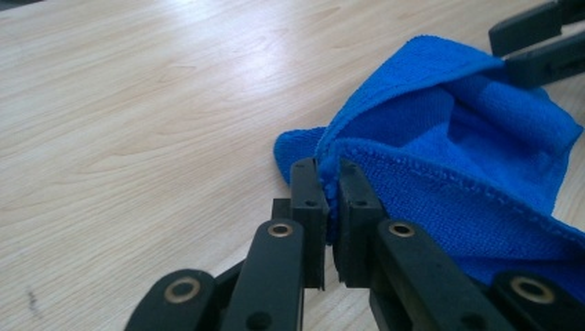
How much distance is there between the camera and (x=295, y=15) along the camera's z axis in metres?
0.304

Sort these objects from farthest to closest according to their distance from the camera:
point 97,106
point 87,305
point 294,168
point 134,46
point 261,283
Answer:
point 134,46, point 97,106, point 87,305, point 294,168, point 261,283

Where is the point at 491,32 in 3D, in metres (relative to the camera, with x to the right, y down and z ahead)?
(0.140, -0.094, 0.209)

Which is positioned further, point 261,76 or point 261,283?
point 261,76

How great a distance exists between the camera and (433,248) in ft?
0.210

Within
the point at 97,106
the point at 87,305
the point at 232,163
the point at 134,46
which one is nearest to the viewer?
the point at 87,305

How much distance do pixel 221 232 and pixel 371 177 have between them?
0.301 ft

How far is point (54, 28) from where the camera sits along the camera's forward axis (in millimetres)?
274

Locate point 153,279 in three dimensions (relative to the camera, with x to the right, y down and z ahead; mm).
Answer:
(-70, 58, 150)

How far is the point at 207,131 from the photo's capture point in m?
0.209

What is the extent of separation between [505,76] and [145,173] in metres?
0.233

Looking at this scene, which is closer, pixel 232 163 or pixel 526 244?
pixel 526 244

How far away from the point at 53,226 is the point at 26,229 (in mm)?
13

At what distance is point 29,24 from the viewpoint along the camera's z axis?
0.277m

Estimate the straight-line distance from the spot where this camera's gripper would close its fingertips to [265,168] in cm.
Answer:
8.3

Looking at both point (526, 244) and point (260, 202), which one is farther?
point (260, 202)

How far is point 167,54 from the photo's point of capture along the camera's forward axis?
10.17 inches

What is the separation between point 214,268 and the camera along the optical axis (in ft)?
0.508

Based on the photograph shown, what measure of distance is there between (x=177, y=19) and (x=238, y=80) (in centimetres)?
11.2

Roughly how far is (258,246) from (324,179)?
0.043m

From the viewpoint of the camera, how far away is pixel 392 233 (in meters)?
0.070

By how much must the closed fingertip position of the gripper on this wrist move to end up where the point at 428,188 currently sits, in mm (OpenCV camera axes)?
(42, 1, 1)

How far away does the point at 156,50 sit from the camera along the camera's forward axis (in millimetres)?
261

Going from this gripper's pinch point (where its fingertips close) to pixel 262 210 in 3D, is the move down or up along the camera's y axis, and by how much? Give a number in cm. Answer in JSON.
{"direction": "down", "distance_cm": 1.9}

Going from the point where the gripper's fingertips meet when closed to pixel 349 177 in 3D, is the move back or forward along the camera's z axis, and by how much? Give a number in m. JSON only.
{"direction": "back", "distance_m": 0.020}

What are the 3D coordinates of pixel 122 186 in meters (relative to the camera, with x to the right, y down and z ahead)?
(-0.104, 0.013, 0.181)

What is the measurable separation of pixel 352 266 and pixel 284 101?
17.0cm
